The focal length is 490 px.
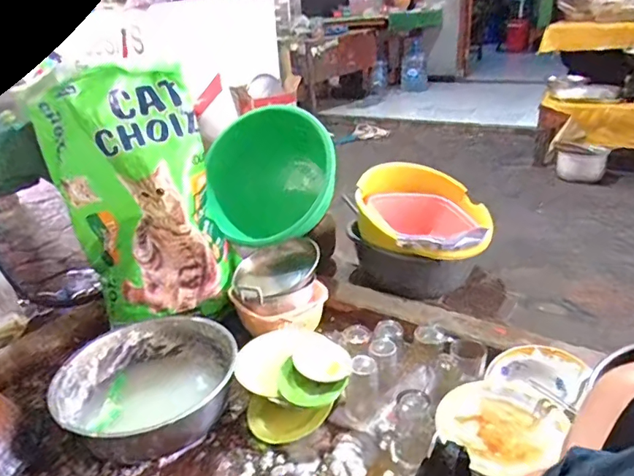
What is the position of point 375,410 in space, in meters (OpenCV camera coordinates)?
(0.125, 0.373, 1.056)

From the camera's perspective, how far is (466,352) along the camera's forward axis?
3.512 ft

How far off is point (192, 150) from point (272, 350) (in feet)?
1.686

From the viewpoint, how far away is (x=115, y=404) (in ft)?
3.525

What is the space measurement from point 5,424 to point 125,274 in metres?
0.420

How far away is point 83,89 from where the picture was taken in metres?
1.076

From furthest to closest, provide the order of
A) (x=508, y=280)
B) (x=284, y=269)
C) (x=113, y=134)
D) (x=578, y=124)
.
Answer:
(x=578, y=124), (x=508, y=280), (x=284, y=269), (x=113, y=134)

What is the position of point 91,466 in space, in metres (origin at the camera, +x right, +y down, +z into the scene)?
(-0.451, 0.457, 0.979)

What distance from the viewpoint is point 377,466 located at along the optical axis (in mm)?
941

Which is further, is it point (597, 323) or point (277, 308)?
point (597, 323)

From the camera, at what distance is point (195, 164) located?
47.22 inches

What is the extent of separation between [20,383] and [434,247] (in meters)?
1.112

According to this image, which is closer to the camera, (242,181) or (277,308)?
(277,308)

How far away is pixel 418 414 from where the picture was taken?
0.890m

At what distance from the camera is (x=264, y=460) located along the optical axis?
965mm

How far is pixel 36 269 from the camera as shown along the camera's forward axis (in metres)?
1.932

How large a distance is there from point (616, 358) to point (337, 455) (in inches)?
23.62

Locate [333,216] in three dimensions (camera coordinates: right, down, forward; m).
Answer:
(0.057, -0.075, 1.711)

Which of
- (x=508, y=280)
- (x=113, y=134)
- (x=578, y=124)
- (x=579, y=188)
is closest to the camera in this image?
(x=113, y=134)

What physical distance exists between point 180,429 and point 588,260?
4.689 ft

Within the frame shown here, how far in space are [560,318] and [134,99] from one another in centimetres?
128.6

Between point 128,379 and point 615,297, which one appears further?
point 615,297

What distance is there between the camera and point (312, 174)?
160.4 cm
